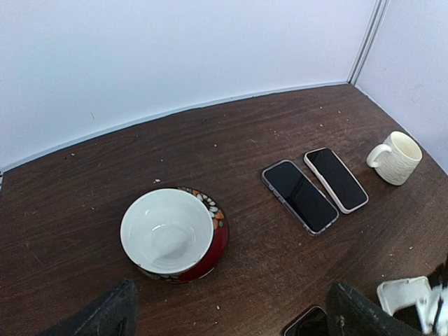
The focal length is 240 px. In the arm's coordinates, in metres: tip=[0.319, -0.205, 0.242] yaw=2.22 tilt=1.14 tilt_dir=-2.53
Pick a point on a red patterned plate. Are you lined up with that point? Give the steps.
Red patterned plate: pixel (222, 239)
Spot straight below the gripper: (217, 329)
Gap right in the image ~ 0.003 m
Gap up in the image ~ 0.125 m
Image right, in the arm's axes = (cos(yaw), sin(yaw)) = (cos(2.22), sin(2.22)) = (-0.605, 0.797)
Image up, in the arm's axes = (-sin(yaw), cos(yaw)) = (-0.797, -0.605)
Move = gap right * image right + gap up * image up = 0.003 * (-0.605, 0.797) + 0.125 * (-0.797, -0.605) = (-0.101, -0.073) m
Goal = tip + move = (0.319, -0.205) + (-0.101, -0.073) = (0.218, -0.278) m
Length of the move = sqrt((-0.101)**2 + (-0.073)**2) = 0.125 m
Lined up (within 0.02 m)? 0.125 >= 0.02, so no
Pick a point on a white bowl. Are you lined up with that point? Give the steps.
White bowl: pixel (166, 225)
Spot straight below the gripper: (217, 329)
Gap right in the image ~ -0.078 m
Gap up in the image ~ 0.136 m
Image right, in the arm's axes = (cos(yaw), sin(yaw)) = (cos(2.22), sin(2.22)) = (-0.605, 0.797)
Image up, in the arm's axes = (-sin(yaw), cos(yaw)) = (-0.797, -0.605)
Move = gap right * image right + gap up * image up = -0.078 * (-0.605, 0.797) + 0.136 * (-0.797, -0.605) = (-0.061, -0.144) m
Goal = tip + move = (0.319, -0.205) + (-0.061, -0.144) = (0.258, -0.349) m
Length of the move = sqrt((-0.061)**2 + (-0.144)**2) = 0.156 m
Lined up (within 0.02 m)? 0.156 >= 0.02, so no
